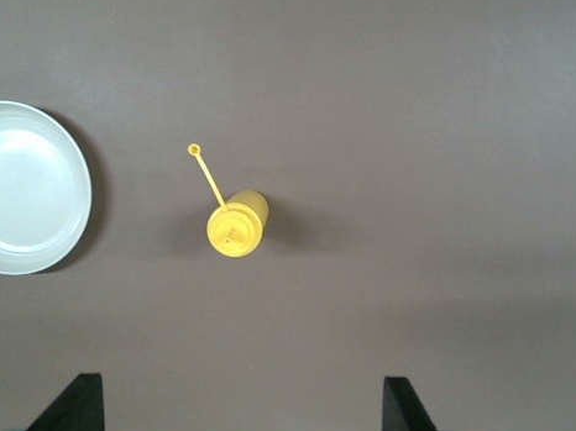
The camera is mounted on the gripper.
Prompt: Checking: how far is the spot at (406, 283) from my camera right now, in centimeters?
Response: Roughly 55.5cm.

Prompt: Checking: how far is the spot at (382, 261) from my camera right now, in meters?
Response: Roughly 0.553m.

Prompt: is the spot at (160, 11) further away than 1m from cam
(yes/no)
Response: No.

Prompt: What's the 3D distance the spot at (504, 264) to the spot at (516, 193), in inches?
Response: Roughly 3.3in.

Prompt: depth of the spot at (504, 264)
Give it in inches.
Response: Roughly 21.6in.

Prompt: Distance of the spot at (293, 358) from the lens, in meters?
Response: Roughly 0.574m.

